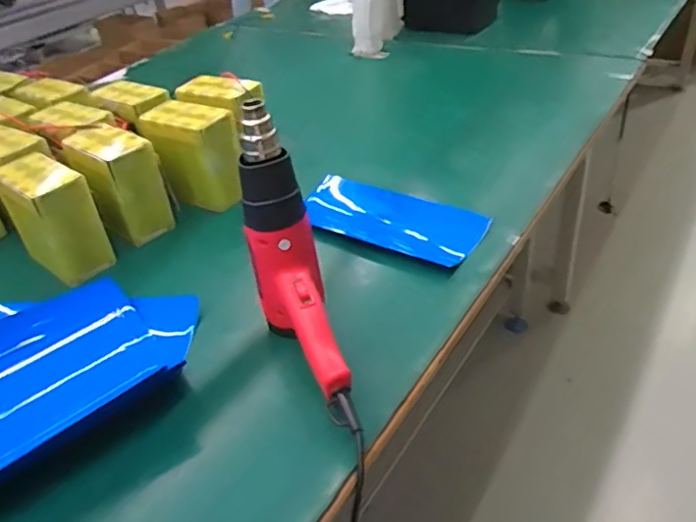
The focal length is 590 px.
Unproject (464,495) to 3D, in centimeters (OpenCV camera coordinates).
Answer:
(24.7, 49.7, 127.1)

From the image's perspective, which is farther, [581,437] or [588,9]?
[588,9]

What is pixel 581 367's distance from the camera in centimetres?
158.6

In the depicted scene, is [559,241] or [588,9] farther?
[588,9]

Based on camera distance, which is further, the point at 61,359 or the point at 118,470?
the point at 61,359

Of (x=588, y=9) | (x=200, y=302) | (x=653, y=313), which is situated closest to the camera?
(x=200, y=302)

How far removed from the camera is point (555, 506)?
4.180 ft

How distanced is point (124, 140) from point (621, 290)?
1.424 meters

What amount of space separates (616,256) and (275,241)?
1.520 m

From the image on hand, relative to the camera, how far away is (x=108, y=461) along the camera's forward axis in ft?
1.863

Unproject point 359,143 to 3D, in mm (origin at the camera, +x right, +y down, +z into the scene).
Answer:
(30, -306, 1550)

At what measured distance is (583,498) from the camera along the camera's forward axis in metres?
1.294

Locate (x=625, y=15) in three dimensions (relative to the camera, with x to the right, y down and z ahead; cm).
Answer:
(85.4, -75.7, 184.6)

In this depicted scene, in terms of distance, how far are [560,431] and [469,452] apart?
252mm

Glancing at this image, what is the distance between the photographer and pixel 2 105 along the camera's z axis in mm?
1041

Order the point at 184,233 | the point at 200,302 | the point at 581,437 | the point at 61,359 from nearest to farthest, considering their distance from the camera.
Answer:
the point at 61,359 → the point at 200,302 → the point at 184,233 → the point at 581,437

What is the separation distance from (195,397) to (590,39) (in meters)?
1.624

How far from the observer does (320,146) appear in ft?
5.125

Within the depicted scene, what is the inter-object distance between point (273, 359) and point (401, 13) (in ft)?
3.695

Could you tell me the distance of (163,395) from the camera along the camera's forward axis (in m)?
0.615

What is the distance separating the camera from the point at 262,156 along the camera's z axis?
1.892 ft

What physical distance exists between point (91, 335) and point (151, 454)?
159 mm

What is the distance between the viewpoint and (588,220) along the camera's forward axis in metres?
2.010
